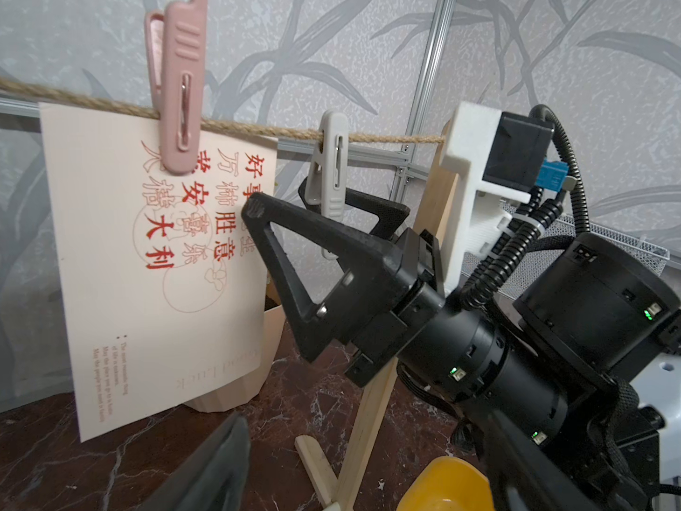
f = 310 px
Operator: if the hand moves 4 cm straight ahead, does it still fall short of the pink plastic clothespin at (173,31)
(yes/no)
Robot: yes
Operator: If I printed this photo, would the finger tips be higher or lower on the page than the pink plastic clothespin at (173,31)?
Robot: lower
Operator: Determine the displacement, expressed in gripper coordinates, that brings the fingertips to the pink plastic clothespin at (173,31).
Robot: left: 69 mm / up: 102 mm / forward: 70 mm
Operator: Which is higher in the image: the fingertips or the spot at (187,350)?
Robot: the spot at (187,350)
